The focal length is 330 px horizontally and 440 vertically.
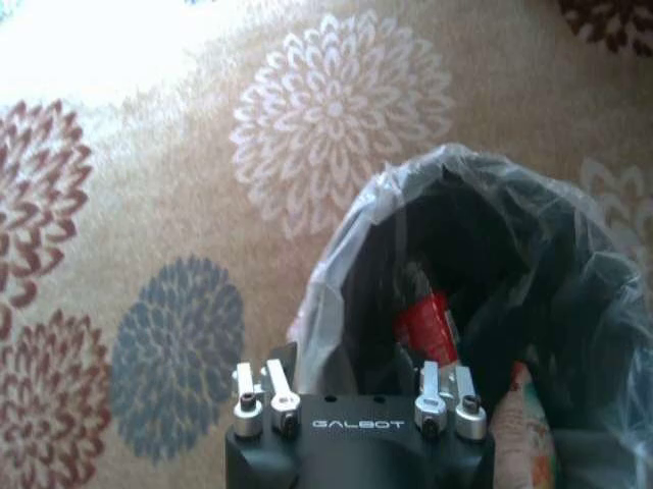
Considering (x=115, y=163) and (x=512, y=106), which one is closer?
(x=512, y=106)

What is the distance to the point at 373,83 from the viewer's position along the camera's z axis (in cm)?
72.7

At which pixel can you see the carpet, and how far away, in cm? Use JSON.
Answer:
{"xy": [153, 205], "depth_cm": 70.4}

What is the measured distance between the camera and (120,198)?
28.41 inches

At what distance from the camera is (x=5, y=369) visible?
24.62 inches

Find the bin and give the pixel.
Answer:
(571, 306)

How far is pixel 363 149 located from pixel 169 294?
1.436 feet

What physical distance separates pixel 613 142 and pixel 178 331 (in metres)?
0.814

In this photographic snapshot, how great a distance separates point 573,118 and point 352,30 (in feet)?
1.577

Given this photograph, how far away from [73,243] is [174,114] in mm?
301

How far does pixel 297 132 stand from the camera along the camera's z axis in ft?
2.339

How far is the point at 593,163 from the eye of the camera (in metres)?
0.563

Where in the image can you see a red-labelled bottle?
[423, 321]

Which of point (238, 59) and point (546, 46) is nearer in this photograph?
point (546, 46)

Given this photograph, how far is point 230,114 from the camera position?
0.752 m

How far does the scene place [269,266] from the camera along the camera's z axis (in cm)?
62.9

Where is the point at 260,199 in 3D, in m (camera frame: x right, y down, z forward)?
(-0.141, -0.072, 0.674)

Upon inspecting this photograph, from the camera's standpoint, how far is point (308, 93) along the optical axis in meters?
0.740

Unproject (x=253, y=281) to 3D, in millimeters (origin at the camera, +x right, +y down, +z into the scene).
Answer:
(-144, 50, 623)
